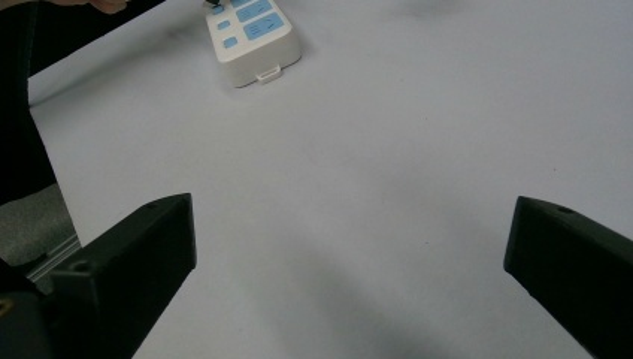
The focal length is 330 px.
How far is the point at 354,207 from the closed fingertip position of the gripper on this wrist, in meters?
0.073

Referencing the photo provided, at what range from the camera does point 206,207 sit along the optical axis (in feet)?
0.707

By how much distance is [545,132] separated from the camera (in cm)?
17.7

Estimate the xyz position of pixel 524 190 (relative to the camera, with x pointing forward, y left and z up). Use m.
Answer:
(0.161, -0.104, -0.006)

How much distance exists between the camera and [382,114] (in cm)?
22.0

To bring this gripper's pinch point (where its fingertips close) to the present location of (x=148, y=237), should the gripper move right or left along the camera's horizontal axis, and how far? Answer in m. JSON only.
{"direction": "left", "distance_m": 0.047}

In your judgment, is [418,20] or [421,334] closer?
[421,334]

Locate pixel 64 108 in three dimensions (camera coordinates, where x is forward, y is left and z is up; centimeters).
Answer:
(36.5, 28.4, 8.0)

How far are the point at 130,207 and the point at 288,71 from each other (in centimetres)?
16.7

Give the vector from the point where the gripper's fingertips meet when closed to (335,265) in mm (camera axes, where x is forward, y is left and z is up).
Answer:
(54, -1, -38)

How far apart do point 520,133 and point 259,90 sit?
19.7cm

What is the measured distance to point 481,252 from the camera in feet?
0.491

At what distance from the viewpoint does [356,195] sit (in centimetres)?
18.8

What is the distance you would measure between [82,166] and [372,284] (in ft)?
0.897

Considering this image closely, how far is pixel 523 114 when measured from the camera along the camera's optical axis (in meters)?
0.188

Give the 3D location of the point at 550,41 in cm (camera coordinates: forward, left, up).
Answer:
(21.7, -15.8, 9.3)

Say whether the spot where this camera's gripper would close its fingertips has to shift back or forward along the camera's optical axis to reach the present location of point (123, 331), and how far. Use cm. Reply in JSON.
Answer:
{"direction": "back", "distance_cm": 4.6}

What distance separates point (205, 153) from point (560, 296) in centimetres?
23.0

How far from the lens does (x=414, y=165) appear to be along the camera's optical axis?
0.620 feet

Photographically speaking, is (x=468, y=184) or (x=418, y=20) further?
(x=418, y=20)

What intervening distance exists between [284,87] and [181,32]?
22.1cm

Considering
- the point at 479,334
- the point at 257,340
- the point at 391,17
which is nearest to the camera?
the point at 479,334

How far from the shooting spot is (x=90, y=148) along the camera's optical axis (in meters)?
0.299

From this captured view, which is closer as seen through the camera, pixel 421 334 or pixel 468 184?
pixel 421 334

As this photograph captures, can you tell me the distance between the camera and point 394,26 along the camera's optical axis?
279mm

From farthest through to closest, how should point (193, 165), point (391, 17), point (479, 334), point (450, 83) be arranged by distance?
1. point (391, 17)
2. point (193, 165)
3. point (450, 83)
4. point (479, 334)

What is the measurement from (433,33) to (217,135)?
19.0 cm
